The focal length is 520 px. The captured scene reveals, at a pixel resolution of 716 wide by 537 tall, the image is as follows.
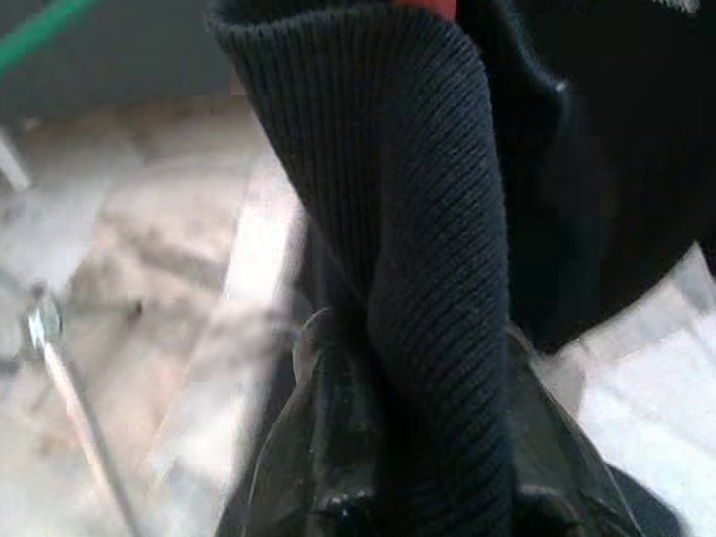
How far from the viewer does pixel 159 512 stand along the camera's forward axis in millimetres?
747

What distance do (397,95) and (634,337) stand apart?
1.00 metres

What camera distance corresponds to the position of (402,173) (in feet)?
0.20

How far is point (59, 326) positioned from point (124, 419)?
27.9 cm

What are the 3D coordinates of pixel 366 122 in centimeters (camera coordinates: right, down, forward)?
(0.1, -1.9, 6.9)

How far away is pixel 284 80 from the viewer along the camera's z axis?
0.220 ft

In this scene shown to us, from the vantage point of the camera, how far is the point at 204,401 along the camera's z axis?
0.85m

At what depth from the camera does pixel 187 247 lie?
1.06 metres

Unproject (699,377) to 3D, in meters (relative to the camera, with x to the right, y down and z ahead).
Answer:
(0.587, 0.187, 0.876)

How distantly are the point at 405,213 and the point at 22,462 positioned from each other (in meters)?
0.95

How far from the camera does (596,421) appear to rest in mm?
829

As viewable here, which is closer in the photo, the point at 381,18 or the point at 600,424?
the point at 381,18

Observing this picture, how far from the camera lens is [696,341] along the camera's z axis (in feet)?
3.02

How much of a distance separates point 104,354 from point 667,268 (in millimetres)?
866

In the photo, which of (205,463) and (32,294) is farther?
(205,463)

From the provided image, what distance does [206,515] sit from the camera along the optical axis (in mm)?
744

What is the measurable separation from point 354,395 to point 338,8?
5.1 centimetres

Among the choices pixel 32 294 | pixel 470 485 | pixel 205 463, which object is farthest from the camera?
pixel 205 463

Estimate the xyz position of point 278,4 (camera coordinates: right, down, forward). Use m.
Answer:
(-0.011, -0.036, 0.070)

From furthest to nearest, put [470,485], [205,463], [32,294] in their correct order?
[205,463] → [32,294] → [470,485]

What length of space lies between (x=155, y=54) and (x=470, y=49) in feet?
3.32

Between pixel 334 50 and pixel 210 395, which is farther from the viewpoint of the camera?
pixel 210 395

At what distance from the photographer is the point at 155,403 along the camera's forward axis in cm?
85.2
